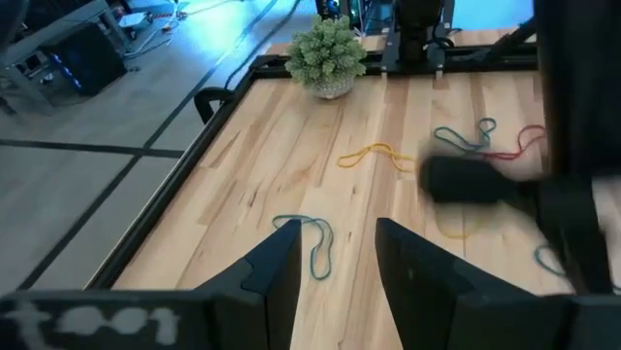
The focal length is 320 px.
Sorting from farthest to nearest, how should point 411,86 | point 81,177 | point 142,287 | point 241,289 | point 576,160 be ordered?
point 81,177, point 411,86, point 142,287, point 576,160, point 241,289

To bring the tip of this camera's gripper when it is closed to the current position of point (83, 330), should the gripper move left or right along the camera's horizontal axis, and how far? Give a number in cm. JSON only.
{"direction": "left", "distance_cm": 3.7}

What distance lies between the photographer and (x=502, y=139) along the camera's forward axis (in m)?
0.49

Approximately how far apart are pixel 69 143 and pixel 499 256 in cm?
311.0

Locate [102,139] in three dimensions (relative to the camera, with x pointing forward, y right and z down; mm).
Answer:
(2474, -1670, -306)

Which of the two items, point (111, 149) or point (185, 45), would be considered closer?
point (111, 149)

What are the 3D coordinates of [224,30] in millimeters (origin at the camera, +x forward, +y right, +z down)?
(3601, -1013, -1696)

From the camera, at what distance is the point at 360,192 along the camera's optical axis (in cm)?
46.5

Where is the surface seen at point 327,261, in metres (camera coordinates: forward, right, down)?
(0.399, 0.019, 0.105)

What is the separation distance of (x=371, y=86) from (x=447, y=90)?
0.494 feet

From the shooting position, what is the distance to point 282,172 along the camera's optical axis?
52.6 centimetres

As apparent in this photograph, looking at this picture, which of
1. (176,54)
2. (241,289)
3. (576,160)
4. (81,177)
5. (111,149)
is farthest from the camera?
(176,54)

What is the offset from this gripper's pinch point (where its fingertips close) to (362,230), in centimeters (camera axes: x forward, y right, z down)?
(31.1, 5.6, 5.1)

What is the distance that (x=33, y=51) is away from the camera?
9.447ft

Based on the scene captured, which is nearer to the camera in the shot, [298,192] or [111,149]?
[298,192]

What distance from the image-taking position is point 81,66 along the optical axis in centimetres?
295.8

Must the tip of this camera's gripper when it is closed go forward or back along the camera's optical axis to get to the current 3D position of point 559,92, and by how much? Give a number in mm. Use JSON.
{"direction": "forward", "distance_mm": 44}

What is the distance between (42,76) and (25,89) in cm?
24.6

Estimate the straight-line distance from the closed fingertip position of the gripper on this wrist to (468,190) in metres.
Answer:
0.08

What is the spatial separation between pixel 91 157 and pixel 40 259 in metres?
0.86

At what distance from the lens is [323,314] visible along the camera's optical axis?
0.35m

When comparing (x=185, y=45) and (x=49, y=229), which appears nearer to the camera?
(x=49, y=229)

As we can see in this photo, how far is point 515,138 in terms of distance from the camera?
0.49 meters

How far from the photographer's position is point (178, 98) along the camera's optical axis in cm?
269.4

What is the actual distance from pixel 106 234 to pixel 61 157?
1.12m

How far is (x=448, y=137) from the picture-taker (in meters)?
0.51

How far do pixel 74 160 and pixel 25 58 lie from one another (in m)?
1.41
